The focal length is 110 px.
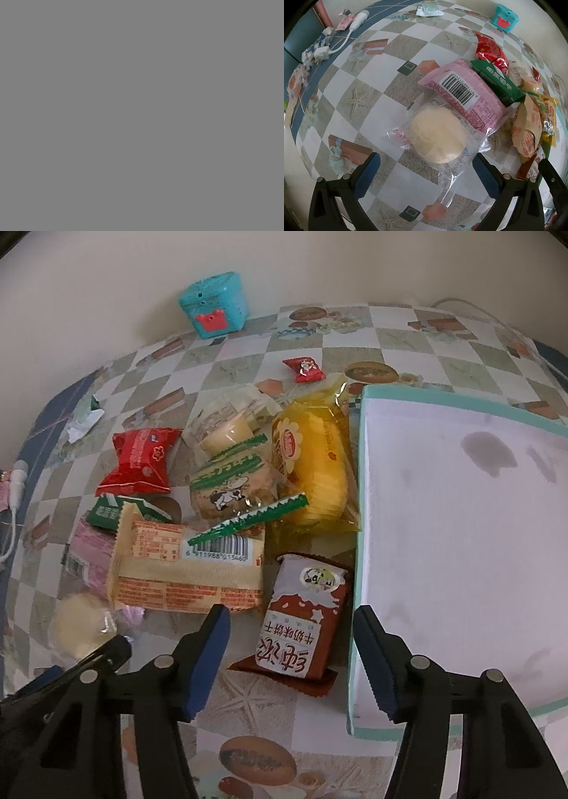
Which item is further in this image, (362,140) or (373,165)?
(362,140)

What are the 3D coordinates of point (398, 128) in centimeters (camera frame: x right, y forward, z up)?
(-3.3, 12.7, -0.8)

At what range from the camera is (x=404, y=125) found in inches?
5.04

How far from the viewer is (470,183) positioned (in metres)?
0.115

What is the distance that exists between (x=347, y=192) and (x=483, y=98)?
0.139 metres

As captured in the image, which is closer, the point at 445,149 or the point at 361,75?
the point at 445,149

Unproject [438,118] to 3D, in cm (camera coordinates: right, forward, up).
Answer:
(1.2, 9.9, 0.3)

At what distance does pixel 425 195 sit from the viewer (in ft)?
0.368

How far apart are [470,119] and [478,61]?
2.91 inches

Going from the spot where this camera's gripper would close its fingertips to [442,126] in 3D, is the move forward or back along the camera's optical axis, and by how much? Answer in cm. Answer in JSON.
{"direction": "back", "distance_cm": 3.4}

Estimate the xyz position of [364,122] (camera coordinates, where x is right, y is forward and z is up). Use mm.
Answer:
(-80, 128, 0)

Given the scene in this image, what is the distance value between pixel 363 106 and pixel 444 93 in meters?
0.107

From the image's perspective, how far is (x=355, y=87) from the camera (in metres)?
0.138

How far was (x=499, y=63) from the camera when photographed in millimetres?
115

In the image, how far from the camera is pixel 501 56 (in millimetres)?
107

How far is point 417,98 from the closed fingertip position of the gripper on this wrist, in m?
0.065

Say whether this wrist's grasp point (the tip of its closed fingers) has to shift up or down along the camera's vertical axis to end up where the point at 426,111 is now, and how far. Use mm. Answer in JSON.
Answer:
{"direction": "up", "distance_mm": 45}

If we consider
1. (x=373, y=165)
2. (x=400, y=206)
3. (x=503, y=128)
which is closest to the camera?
(x=373, y=165)

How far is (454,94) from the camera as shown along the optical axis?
10.4 cm

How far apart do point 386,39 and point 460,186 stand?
27.5 cm

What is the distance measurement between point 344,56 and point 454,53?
224 millimetres

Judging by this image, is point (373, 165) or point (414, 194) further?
point (414, 194)

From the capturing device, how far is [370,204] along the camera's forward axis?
10.6 cm

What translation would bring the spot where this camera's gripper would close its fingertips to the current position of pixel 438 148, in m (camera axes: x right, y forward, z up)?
(0.011, -0.036, 0.011)

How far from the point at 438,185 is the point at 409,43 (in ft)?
0.738

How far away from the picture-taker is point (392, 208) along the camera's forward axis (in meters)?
0.106

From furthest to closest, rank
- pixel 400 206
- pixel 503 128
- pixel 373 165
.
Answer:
pixel 503 128 → pixel 400 206 → pixel 373 165
